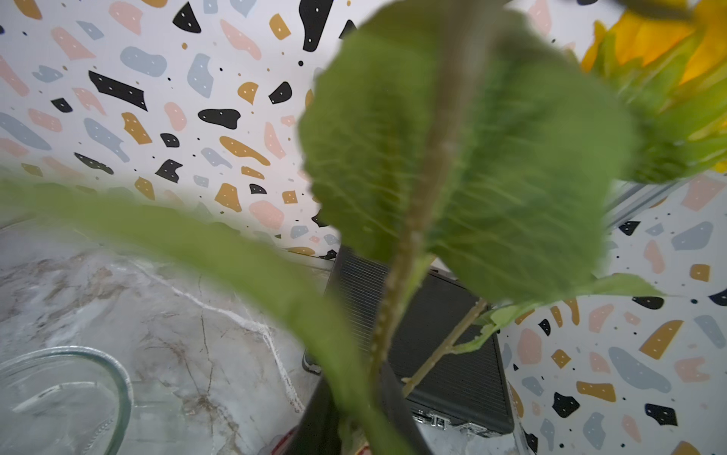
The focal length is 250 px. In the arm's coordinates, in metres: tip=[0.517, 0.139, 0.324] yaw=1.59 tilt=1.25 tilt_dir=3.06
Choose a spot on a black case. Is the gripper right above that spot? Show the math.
Black case: pixel (460, 395)
Spot straight below the gripper: (284, 454)
Gap right in the picture ≈ 0.217 m
Gap up in the picture ≈ 0.059 m
Picture right, in the arm's axes = (cos(yaw), sin(yaw)) = (cos(1.59), sin(1.59)) = (-0.019, 1.000)
Picture up, in the arm's axes = (-sin(yaw), cos(yaw)) = (-1.000, -0.019)
Move = gap right · picture right + gap up · picture up = 0.217 · (-0.019, 1.000) + 0.059 · (-1.000, -0.019) = (-0.063, 0.216) m
Goal = tip + move = (0.517, 0.139) + (-0.063, 0.216) = (0.454, 0.355) m
Distance to move = √((-0.063)² + 0.216²) = 0.225 m
Lined up (within 0.02 m)? 0.225 ≥ 0.02, so no
